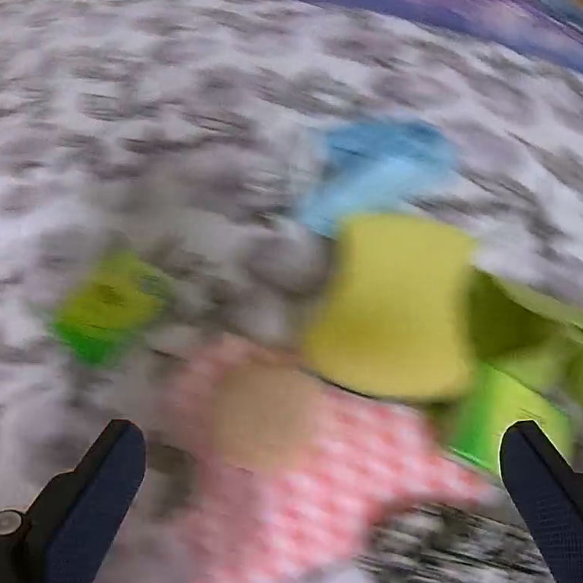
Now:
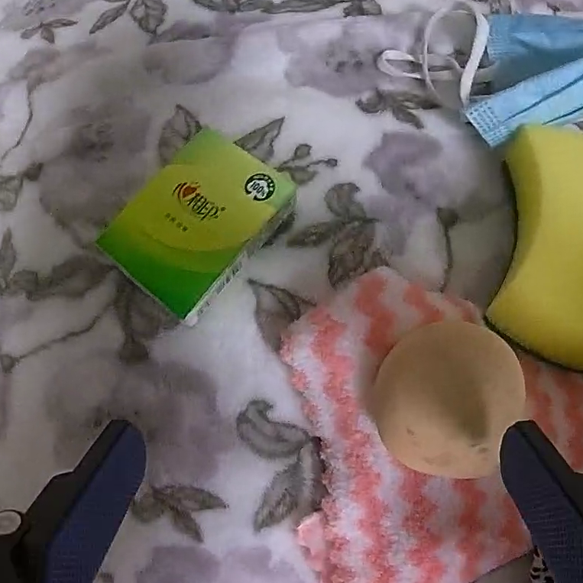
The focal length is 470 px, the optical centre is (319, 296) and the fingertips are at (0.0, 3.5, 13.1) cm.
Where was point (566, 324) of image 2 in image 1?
[370, 365]
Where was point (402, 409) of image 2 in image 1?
[221, 424]
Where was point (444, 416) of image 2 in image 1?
[252, 434]
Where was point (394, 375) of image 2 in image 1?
[218, 402]
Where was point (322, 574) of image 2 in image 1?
[193, 557]
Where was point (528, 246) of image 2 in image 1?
[327, 308]
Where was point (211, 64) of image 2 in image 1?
[133, 198]
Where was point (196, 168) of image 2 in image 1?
[113, 274]
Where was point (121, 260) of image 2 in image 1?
[67, 337]
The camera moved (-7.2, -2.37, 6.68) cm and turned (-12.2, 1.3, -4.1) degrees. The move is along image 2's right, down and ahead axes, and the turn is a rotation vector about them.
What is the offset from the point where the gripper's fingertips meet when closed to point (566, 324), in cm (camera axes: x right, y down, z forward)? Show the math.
Match in image 1: (370, 365)
Lens distortion: too large to triangulate
Depth by eye ≈ 14.0 cm
Right of the camera ≈ 8.2 cm
Down from the camera ≈ 0.9 cm
Offset = (right, down, depth) − fingertips = (8.2, 0.9, 14.0) − (0.0, 3.5, 13.1) = (8.2, -2.6, 0.9) cm
Would the fingertips close on that exact spot? no
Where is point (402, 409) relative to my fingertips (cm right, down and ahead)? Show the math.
Match in image 1: (221, 424)
Lens distortion: small
With the camera's turn undone = (221, 424) rotated by (12.2, -1.3, 4.1) degrees = (208, 314)
Shift in x = 208 − 402 = -194 px
Pixels from centre = 208 − 319 = -111 px
Depth = (focal length × move right − pixels from centre × move ahead) ÷ shift = (470 × (-7.2) − (-111) × 6.68) ÷ (-194) = (-3384 − (-741.48)) ÷ (-194) = -2642.52 ÷ (-194) = 13.6 cm
Right of the camera ≈ 2.5 cm
Down from the camera ≈ 3.4 cm
Offset = (right, down, depth) − fingertips = (2.5, 3.4, 13.6) − (0.0, 3.5, 13.1) = (2.5, -0.1, 0.5) cm
Would the fingertips close on that exact spot? maybe
